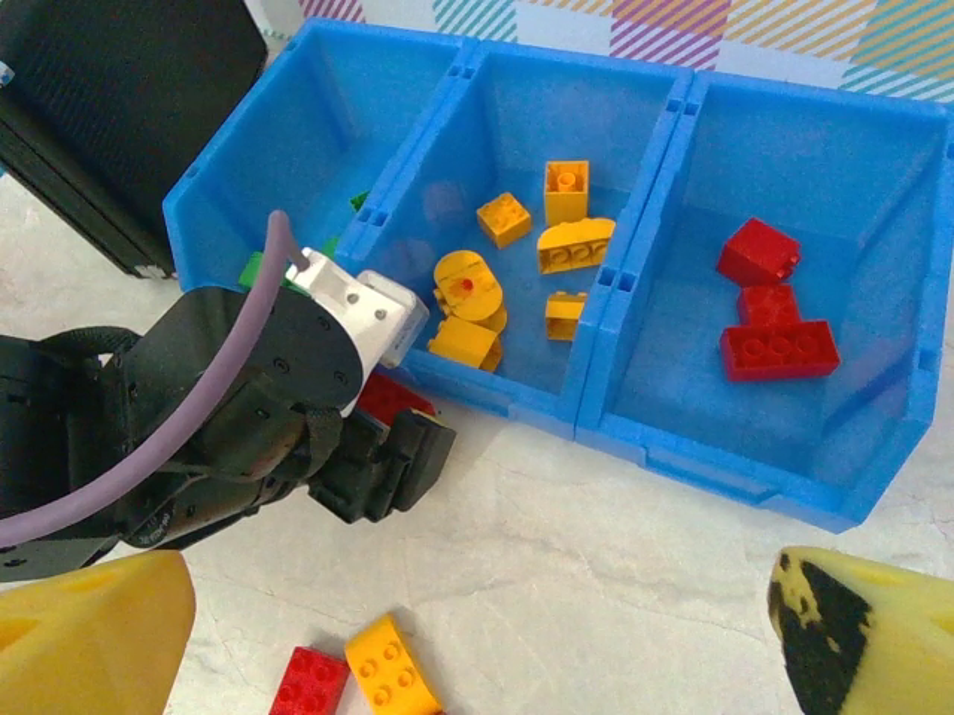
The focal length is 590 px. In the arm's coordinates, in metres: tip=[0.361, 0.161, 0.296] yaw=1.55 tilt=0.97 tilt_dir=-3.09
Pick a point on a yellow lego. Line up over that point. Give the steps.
Yellow lego: pixel (568, 246)
Spot straight below the gripper: (533, 655)
Error right in the picture: about 0.043 m
Error up in the picture: about 0.269 m
Picture right, in the arm's axes = (cos(yaw), sin(yaw)) = (cos(1.55), sin(1.55)) = (0.021, 1.000)
Picture up, in the arm's axes = (-sin(yaw), cos(yaw)) = (-1.000, 0.021)
Move = error right * picture right + error up * picture up = 0.043 * (0.021, 1.000) + 0.269 * (-1.000, 0.021) = (-0.268, 0.049) m
Goal = tip + move = (0.361, 0.161) + (-0.268, 0.049) = (0.093, 0.210) m
Length of the move = sqrt((-0.268)^2 + 0.049^2) = 0.272 m
Already lined up (within 0.02 m)? 0.272 >= 0.02, so no
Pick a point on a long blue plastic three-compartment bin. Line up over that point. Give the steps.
Long blue plastic three-compartment bin: pixel (433, 122)
Spot straight below the gripper: (533, 655)
Error right in the picture: about -0.044 m
Error up in the picture: about 0.312 m
Picture right, in the arm's axes = (cos(yaw), sin(yaw)) = (cos(1.55), sin(1.55)) = (0.021, 1.000)
Picture up, in the arm's axes = (-sin(yaw), cos(yaw)) = (-1.000, 0.021)
Move = error right * picture right + error up * picture up = -0.044 * (0.021, 1.000) + 0.312 * (-1.000, 0.021) = (-0.313, -0.037) m
Goal = tip + move = (0.361, 0.161) + (-0.313, -0.037) = (0.048, 0.124) m
Length of the move = sqrt((-0.313)^2 + (-0.037)^2) = 0.315 m
Already lined up (within 0.02 m)? 0.315 >= 0.02, so no
